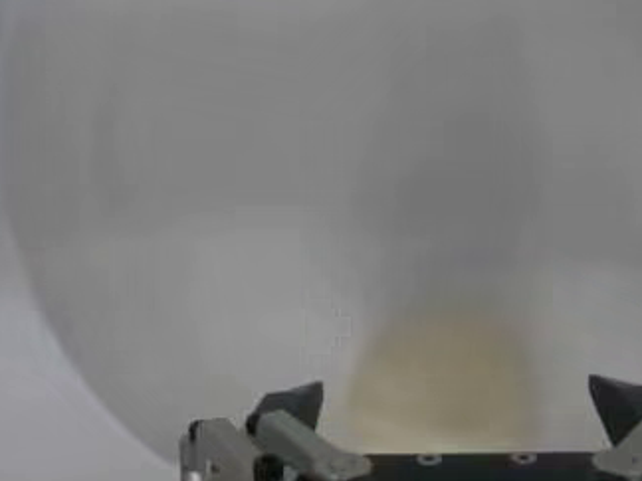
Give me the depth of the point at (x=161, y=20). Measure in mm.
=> Maybe 258 mm.
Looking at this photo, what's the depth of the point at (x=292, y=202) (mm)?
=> Looks like 277 mm.
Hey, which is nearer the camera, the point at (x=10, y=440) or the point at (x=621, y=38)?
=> The point at (x=621, y=38) is the nearer one.
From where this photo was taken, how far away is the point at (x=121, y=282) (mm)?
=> Around 282 mm.
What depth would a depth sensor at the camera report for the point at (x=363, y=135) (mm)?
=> Roughly 271 mm.
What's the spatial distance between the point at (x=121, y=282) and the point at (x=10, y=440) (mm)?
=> It comes to 88 mm.
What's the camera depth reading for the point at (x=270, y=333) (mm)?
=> Estimated at 286 mm.
